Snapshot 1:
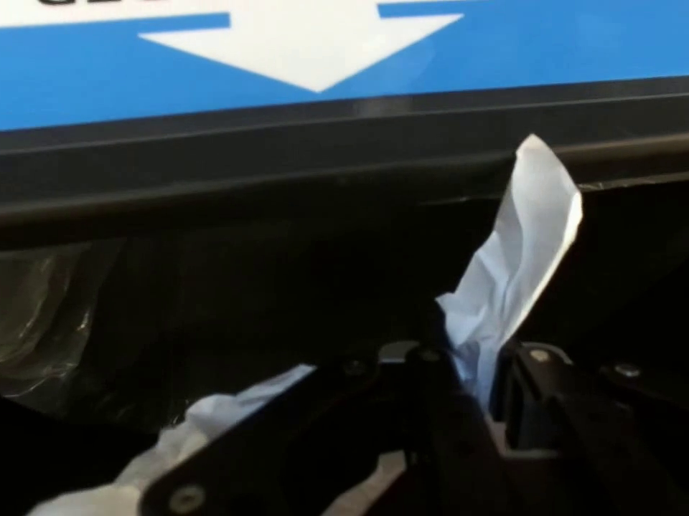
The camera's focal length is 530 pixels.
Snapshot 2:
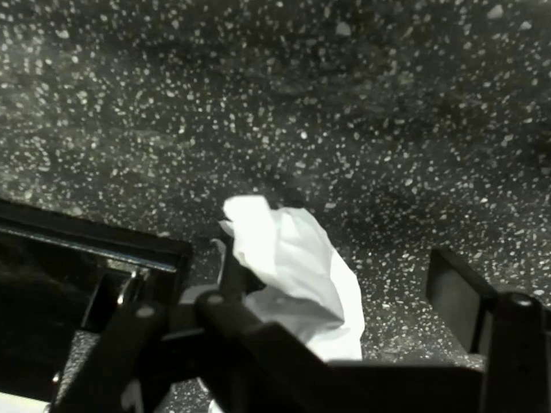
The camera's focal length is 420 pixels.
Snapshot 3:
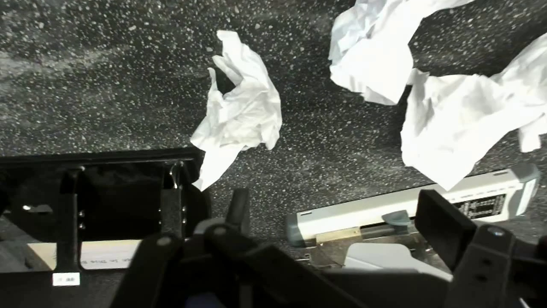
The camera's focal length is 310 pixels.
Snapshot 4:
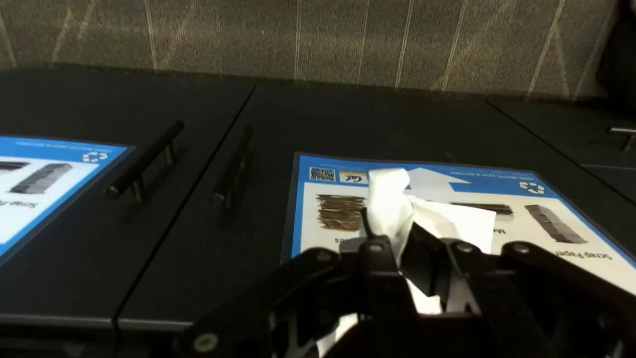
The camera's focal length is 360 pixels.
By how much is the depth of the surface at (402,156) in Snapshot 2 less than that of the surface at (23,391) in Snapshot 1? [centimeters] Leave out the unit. 12.5
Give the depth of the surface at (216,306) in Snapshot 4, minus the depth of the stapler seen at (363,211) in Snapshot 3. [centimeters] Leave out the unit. -18.6
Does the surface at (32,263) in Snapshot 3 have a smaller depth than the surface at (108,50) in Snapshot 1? no
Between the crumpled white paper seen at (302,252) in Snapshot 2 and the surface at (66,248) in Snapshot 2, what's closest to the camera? crumpled white paper seen at (302,252) in Snapshot 2
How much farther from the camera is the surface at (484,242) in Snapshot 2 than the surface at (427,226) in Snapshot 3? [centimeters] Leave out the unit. 3.9
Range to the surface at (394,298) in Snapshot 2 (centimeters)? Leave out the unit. 21.3
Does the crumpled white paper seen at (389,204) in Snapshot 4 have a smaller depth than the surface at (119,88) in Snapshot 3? yes
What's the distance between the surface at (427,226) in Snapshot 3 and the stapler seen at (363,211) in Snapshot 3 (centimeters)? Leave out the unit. 26.7
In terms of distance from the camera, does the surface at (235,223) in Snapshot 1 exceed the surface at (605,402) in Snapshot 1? yes
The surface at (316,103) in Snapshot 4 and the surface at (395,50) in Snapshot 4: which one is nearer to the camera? surface at (316,103) in Snapshot 4
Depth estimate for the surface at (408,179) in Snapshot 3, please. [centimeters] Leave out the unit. 39.1
